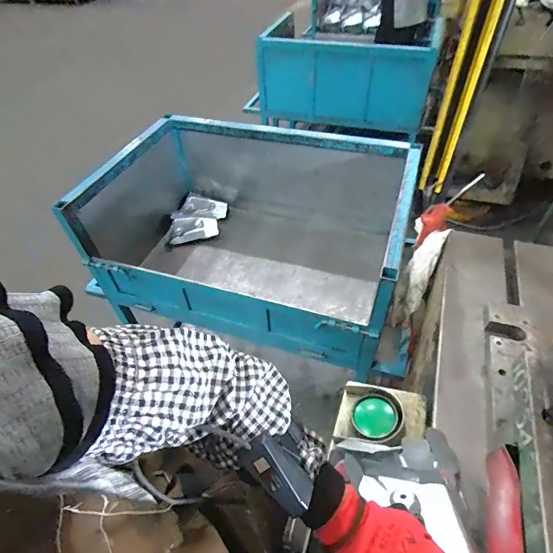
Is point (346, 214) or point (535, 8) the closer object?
point (346, 214)

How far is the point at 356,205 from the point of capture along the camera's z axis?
4.758 feet

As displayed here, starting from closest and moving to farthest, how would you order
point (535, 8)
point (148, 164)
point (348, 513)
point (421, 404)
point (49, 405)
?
point (49, 405) < point (348, 513) < point (421, 404) < point (148, 164) < point (535, 8)

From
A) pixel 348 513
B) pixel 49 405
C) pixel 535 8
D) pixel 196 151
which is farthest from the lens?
pixel 535 8

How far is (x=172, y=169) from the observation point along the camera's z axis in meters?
1.39

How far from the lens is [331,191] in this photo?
144.6cm

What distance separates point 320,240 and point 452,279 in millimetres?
871

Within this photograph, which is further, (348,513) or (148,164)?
(148,164)

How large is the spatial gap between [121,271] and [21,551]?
3.632 feet

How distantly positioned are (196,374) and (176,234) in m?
1.23

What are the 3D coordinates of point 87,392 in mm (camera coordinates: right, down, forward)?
(-105, 65, 201)

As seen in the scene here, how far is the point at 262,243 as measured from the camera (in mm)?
1636

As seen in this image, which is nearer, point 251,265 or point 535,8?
point 251,265

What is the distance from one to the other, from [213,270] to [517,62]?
205.2 cm

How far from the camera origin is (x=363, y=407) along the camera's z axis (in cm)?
62.2

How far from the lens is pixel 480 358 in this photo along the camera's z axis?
619 mm

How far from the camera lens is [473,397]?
0.58 meters

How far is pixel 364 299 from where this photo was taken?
4.074 feet

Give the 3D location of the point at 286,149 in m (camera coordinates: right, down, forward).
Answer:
(0.036, -0.475, 1.371)

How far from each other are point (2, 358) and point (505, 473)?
52.4 centimetres

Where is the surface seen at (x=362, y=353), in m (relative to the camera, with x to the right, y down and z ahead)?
(0.251, 0.227, 1.049)

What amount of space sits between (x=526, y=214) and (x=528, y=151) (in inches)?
15.81

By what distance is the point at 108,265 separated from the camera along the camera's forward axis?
3.795 feet
